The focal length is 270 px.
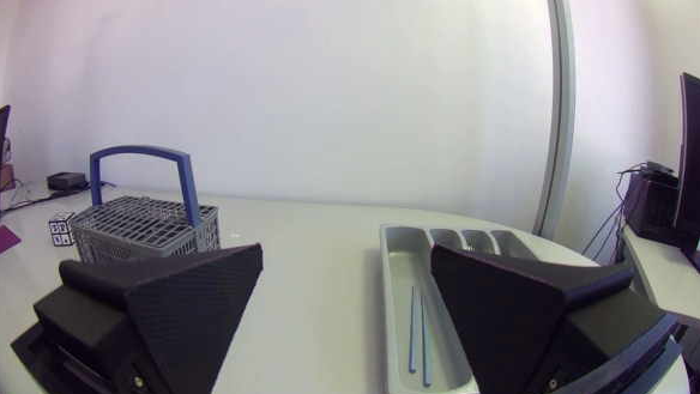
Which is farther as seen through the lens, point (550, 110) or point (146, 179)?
point (146, 179)

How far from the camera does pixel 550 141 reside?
0.569m

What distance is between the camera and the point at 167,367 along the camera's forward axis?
0.044 meters

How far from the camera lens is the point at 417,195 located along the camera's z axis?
82.6 centimetres

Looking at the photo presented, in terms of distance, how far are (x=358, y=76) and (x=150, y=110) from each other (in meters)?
0.730

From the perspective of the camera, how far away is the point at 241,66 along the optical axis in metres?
0.708

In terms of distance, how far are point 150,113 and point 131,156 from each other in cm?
19.2

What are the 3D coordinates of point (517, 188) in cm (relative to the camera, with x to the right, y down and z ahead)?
(58.0, -2.2, 82.0)

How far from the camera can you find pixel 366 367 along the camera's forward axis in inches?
10.05

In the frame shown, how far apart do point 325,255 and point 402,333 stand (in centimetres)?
23.5

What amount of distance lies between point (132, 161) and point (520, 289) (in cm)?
113.3

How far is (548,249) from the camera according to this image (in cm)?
51.4

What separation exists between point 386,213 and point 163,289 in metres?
0.709

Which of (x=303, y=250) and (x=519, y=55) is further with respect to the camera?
(x=519, y=55)

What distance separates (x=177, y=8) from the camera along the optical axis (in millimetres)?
628

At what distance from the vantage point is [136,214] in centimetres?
30.0

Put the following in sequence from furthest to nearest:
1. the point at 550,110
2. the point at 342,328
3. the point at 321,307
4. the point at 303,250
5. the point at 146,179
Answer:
the point at 146,179
the point at 550,110
the point at 303,250
the point at 321,307
the point at 342,328

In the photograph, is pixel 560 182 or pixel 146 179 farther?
pixel 146 179

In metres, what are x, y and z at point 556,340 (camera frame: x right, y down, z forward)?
(0.041, 0.030, 0.037)

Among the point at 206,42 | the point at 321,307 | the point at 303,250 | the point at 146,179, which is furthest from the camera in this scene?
the point at 146,179

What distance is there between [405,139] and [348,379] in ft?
2.190

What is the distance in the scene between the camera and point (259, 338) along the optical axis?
0.930 feet

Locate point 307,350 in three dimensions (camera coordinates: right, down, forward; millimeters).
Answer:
(-48, 177, 275)
